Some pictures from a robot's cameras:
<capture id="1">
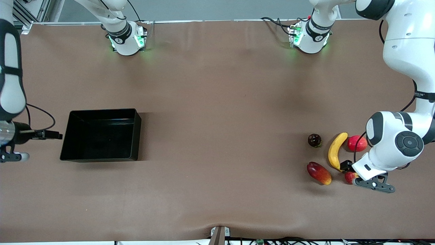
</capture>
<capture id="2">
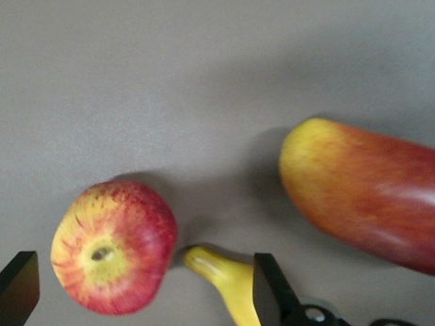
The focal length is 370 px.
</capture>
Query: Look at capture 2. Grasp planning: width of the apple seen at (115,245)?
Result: roughly 6.2 cm
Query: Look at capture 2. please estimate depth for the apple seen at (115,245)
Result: It's roughly 19.1 cm from the lens.
